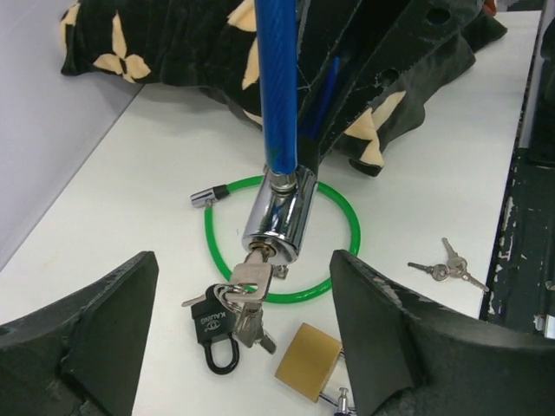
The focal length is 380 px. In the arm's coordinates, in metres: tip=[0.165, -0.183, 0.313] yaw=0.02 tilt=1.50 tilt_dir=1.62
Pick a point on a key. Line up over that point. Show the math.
Key: at (438, 270)
Spot straight below the gripper: (243, 256)
Error right in the image ≈ 0.121 m
Error up in the image ≈ 0.112 m, after correcting for the viewing angle (in raw pixels, the point is below the landing spot)
Image right, in the arm's axes = (cos(yaw), sin(yaw)) = (cos(0.02), sin(0.02)) = (1.000, 0.020)
Image up, in the arm's axes = (-sin(yaw), cos(yaw)) = (-0.020, 1.000)
Move = error right × image right + error up × image up = 0.121 × (1.000, 0.020) + 0.112 × (-0.020, 1.000) = (0.119, 0.114) m
New position = tip + move = (0.165, -0.183) + (0.119, 0.114) = (0.284, -0.069) m
Distance to move = √(0.119² + 0.114²) = 0.165 m
Lined up to begin with (within 0.02 m)? 0.165 ≥ 0.02, so no
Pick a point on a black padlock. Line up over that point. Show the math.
Black padlock: at (213, 318)
Spot straight below the gripper: (243, 256)
Error right in the image ≈ -0.138 m
Error up in the image ≈ 0.079 m, after correcting for the viewing angle (in raw pixels, the point is below the landing spot)
Image right, in the arm's axes = (cos(yaw), sin(yaw)) = (cos(0.02), sin(0.02)) = (1.000, 0.020)
Image up, in the arm's axes = (-sin(yaw), cos(yaw)) = (-0.020, 1.000)
Move = error right × image right + error up × image up = -0.138 × (1.000, 0.020) + 0.079 × (-0.020, 1.000) = (-0.140, 0.076) m
New position = tip + move = (0.165, -0.183) + (-0.140, 0.076) = (0.025, -0.107) m
Distance to move = √((-0.140)² + 0.076²) = 0.159 m
Lined up to begin with (within 0.02 m)? 0.159 ≥ 0.02, so no
